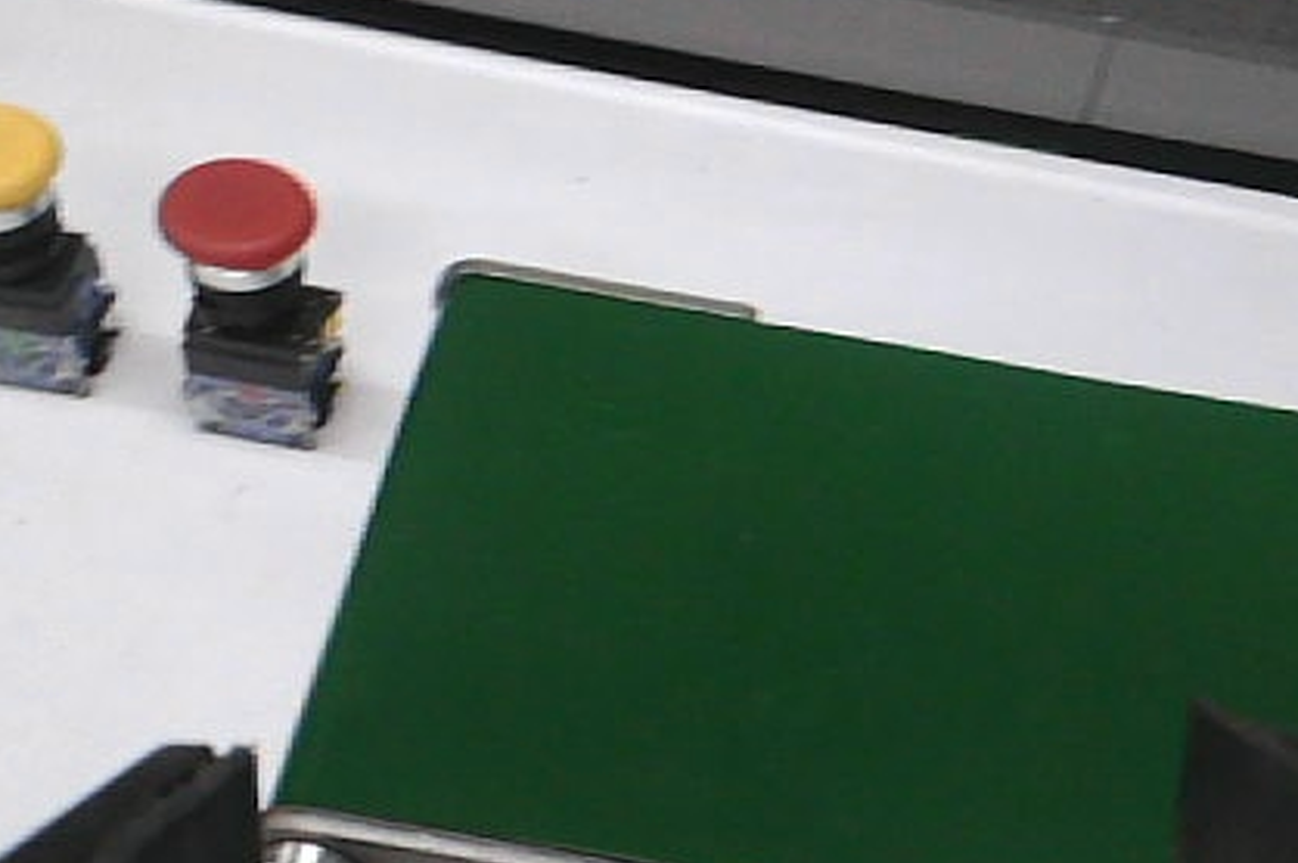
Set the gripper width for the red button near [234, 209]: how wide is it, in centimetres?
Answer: 3.7
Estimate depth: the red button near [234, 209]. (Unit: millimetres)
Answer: 380
